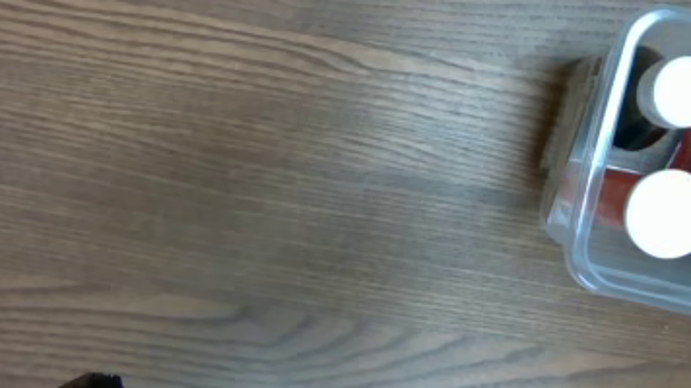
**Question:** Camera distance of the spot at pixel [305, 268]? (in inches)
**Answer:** It's about 14.9 inches away.

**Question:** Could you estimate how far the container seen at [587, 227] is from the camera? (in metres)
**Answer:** It's about 0.286 metres away.

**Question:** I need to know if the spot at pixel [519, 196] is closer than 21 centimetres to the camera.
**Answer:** No.

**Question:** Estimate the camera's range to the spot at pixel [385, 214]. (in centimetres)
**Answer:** I'd say 37.3 centimetres.

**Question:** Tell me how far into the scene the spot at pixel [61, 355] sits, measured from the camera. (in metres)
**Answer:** That's 0.388 metres.

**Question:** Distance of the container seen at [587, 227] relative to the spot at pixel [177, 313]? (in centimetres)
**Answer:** Close to 23.7 centimetres.

